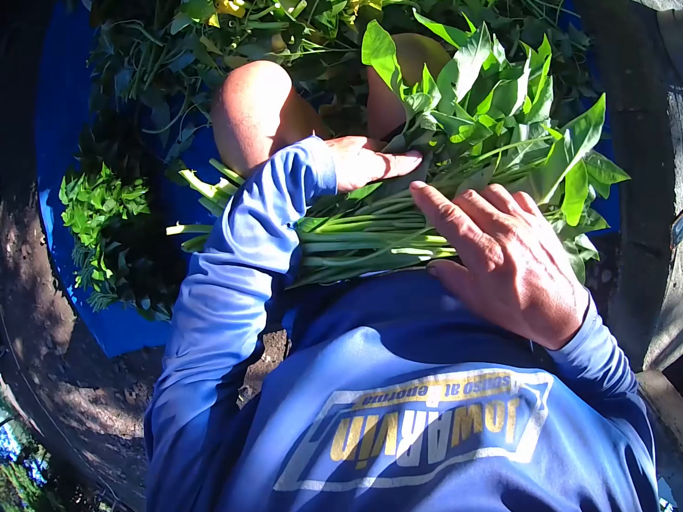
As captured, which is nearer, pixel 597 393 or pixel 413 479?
pixel 413 479

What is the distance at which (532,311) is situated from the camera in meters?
0.181

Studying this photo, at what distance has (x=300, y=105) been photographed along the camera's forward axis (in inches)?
12.85

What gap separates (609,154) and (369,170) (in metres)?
0.830

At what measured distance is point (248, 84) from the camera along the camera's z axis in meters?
0.273

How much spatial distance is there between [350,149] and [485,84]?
175 millimetres

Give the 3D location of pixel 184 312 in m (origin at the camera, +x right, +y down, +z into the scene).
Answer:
(-0.151, 0.051, 0.241)

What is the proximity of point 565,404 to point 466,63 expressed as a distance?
32.4cm

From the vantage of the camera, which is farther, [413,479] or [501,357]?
[501,357]

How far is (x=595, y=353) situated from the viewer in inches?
6.94

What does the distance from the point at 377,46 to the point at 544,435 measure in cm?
39.5

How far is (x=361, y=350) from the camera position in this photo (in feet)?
0.763

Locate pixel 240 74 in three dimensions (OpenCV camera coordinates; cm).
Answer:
(-12.3, -20.9, 27.1)

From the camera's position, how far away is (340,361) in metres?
0.223

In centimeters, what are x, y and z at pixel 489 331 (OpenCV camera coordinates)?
(13.4, 6.8, 23.1)

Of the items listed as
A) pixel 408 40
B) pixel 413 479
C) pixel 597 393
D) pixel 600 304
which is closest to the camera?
pixel 413 479

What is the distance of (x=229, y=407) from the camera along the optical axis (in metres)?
0.228

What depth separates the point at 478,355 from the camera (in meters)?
0.224

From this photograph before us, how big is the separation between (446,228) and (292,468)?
21.1 centimetres

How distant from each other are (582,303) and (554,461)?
12.8 cm

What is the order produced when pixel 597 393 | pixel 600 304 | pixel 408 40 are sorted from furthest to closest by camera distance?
1. pixel 600 304
2. pixel 408 40
3. pixel 597 393

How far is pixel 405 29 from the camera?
45.1 cm
